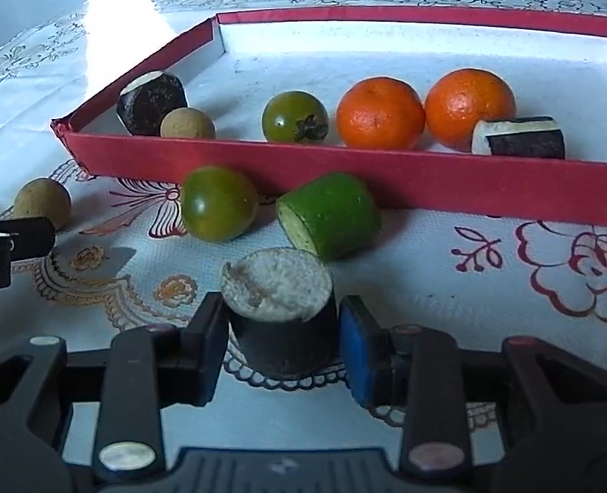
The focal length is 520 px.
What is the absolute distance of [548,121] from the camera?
0.202 meters

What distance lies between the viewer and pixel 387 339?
0.104 metres

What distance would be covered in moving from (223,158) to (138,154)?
0.162ft

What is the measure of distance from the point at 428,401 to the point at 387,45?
1.094ft

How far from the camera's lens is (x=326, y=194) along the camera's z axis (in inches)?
7.73

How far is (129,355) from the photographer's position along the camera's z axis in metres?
0.086

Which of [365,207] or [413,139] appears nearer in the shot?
[365,207]

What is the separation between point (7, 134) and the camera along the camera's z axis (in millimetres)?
352

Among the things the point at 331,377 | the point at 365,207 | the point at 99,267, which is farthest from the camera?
the point at 99,267

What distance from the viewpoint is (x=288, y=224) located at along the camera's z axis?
0.675 feet

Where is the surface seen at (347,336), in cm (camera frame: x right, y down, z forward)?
(1.0, 2.1, 12.3)

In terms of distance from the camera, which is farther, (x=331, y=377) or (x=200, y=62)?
(x=200, y=62)

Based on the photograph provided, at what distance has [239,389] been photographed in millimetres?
170

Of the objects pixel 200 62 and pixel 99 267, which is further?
pixel 200 62

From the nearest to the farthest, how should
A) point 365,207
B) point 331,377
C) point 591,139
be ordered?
1. point 331,377
2. point 365,207
3. point 591,139

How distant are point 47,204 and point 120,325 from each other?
0.085 meters

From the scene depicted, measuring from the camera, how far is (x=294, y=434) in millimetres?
155

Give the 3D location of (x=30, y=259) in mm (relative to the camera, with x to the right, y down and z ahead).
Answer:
(-134, 10, 236)

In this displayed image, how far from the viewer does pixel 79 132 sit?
0.929ft

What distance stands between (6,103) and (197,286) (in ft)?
1.090

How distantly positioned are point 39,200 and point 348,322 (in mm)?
186

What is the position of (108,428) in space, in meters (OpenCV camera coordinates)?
(-0.026, 0.025, 0.065)

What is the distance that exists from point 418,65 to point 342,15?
0.235ft
